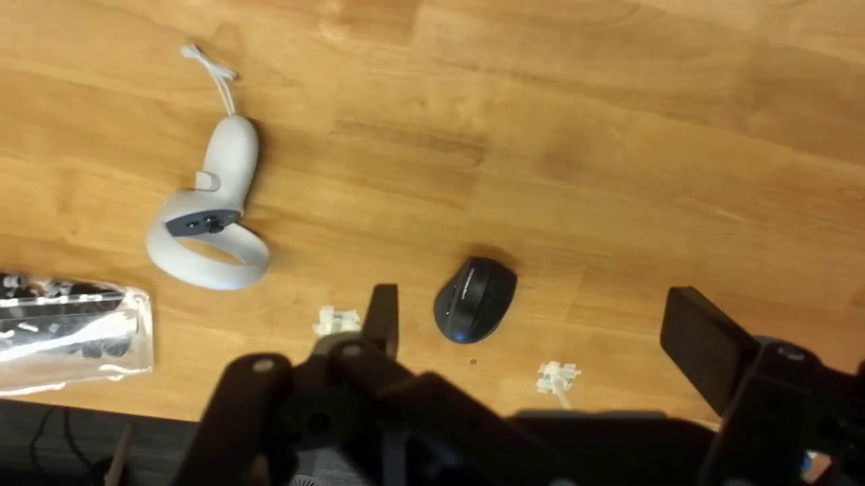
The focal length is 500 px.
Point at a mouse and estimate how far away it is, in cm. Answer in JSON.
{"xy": [473, 301], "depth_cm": 46.6}
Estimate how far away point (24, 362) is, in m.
0.49
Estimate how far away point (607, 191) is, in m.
0.45
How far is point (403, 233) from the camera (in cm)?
46.5
